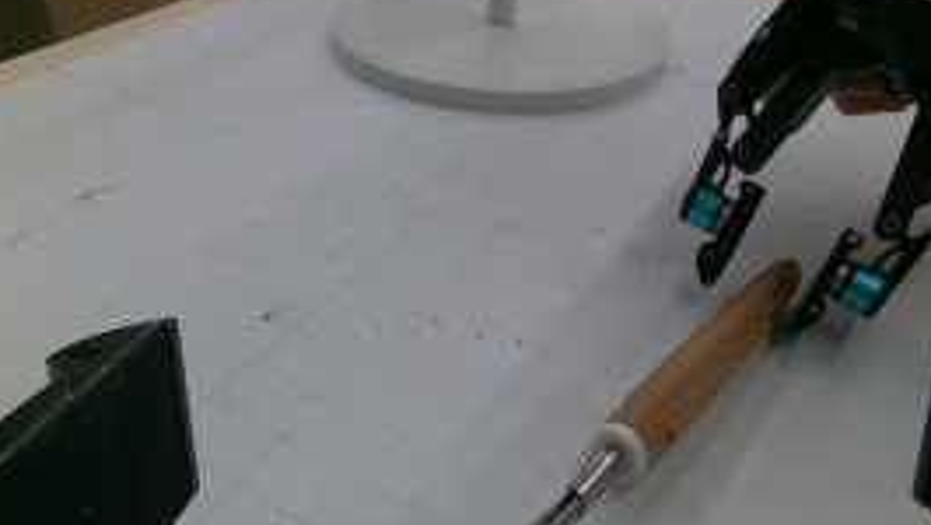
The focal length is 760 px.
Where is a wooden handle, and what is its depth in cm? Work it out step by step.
Position in the image: (684, 383)
Edge pixels: (692, 333), (731, 372)
Apparent size = sqrt((731 - 692)^2 + (372 - 333)^2) = 55 px
True size: about 1.7 cm
Depth = focal length * true size / apparent size = 760 * 1.7 / 55 = 23.5 cm
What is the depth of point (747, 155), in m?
0.270
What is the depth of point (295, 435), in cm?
23.1
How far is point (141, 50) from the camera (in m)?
0.450
